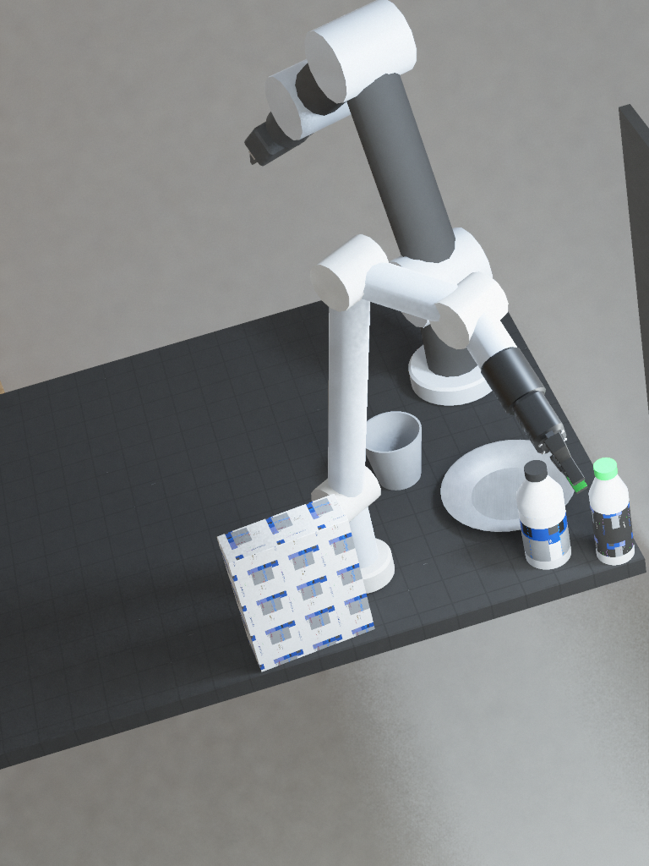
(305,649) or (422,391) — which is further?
(422,391)

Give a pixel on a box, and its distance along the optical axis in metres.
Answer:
(297,582), 2.391 metres

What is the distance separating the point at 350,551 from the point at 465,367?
513 millimetres

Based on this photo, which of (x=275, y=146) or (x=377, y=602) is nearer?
(x=377, y=602)

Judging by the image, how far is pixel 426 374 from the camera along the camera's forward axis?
2.824 metres

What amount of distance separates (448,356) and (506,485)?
243 millimetres

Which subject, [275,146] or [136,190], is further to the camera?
[136,190]

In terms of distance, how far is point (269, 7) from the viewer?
19.486ft

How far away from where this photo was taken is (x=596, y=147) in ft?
16.276

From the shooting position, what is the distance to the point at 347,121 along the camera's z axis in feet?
17.410

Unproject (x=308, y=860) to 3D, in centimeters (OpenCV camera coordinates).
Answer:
(-2.8, 76.9, 335.2)

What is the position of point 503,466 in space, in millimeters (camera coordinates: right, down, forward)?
(257, 48, 2677)

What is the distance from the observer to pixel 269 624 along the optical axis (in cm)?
241.9

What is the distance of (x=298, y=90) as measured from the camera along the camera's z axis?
9.325ft

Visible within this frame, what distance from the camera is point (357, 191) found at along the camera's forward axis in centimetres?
501.6

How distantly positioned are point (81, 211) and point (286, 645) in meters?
2.962

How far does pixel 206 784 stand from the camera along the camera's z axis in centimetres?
353.2

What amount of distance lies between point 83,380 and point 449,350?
0.637m

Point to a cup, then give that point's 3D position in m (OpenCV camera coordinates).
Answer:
[395, 449], at (0.103, 0.024, 2.722)
